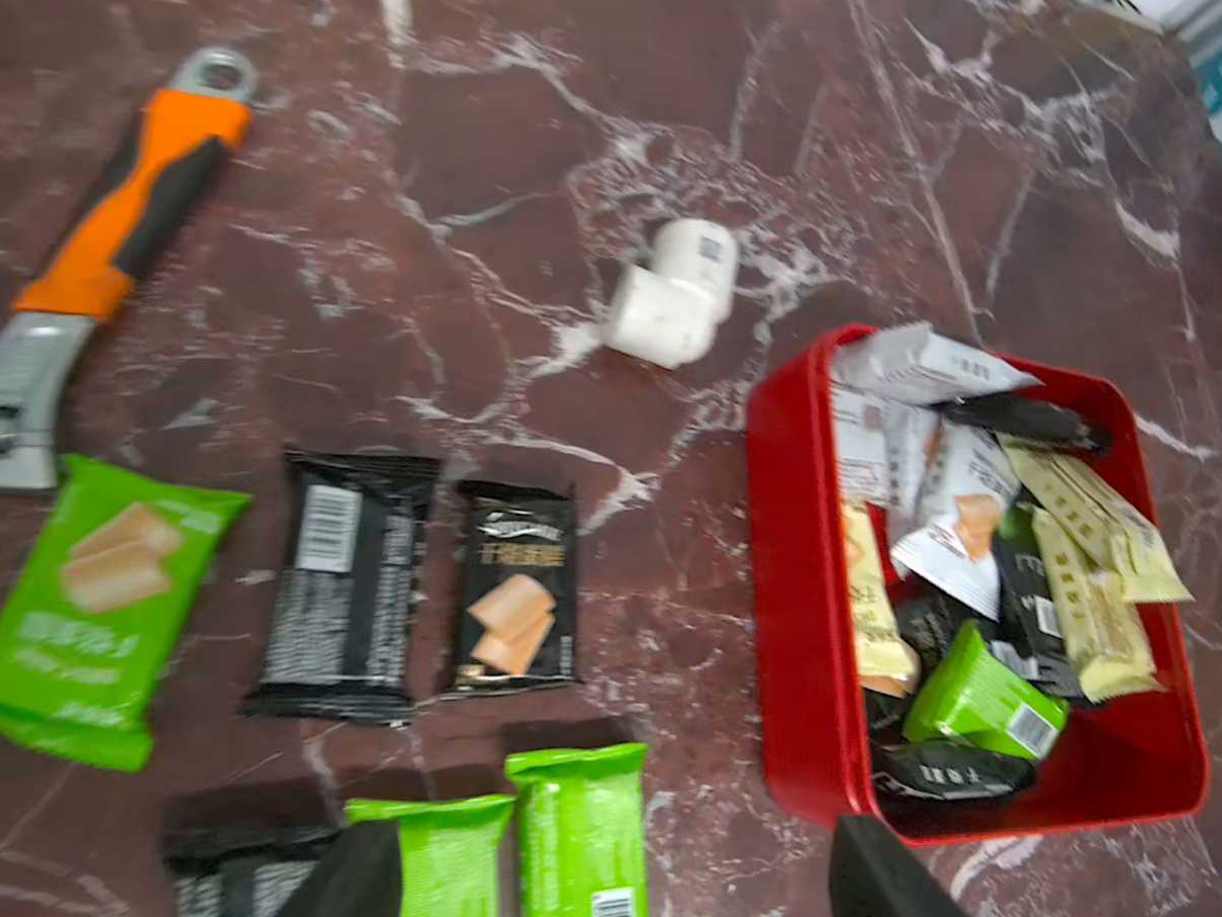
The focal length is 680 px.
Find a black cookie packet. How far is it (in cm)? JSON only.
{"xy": [518, 591], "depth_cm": 24.6}
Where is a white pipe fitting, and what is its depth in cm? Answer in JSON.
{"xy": [672, 300], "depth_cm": 28.1}
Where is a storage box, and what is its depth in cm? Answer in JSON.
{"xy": [1124, 772], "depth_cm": 31.8}
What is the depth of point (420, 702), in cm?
24.2
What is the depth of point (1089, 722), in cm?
34.0
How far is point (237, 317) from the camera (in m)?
0.25
